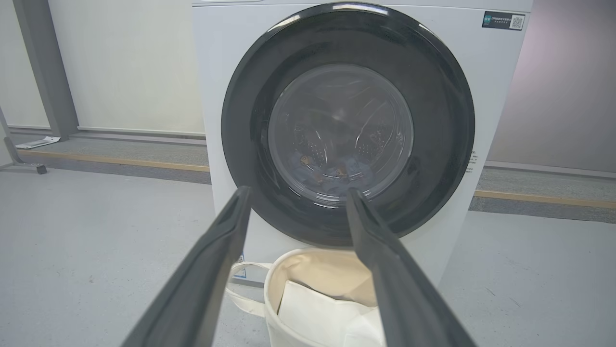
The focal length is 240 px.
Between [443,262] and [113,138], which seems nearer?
[443,262]

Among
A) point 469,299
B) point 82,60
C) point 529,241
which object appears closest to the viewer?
point 469,299

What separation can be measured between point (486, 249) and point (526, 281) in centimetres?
15.9

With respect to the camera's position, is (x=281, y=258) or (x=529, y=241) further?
(x=529, y=241)

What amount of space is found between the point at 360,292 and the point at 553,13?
5.134 ft

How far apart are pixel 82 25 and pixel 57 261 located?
163.7 centimetres

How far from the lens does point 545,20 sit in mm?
1068

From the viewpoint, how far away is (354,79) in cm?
44.9

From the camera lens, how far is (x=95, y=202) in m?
1.231

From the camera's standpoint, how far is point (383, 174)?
0.528 metres

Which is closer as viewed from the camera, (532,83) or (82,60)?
(532,83)

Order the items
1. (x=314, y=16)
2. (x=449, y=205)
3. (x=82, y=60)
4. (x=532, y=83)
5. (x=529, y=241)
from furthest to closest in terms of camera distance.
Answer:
(x=82, y=60) > (x=532, y=83) > (x=529, y=241) > (x=449, y=205) > (x=314, y=16)

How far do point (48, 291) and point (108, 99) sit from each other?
156.0cm

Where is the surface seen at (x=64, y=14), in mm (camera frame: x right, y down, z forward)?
(-1677, -1065, 1522)

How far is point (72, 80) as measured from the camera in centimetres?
173.9

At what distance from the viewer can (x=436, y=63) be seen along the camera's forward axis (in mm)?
381

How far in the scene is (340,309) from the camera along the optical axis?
59.0 centimetres

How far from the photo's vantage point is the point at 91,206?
1.195m

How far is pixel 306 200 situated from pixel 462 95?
37.0 cm

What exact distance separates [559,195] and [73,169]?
2.934 meters

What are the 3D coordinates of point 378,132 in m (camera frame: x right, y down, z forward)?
(0.150, -0.074, 0.492)

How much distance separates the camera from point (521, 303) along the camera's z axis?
2.209 feet

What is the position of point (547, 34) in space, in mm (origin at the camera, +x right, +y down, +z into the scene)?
(1200, -661, 1094)
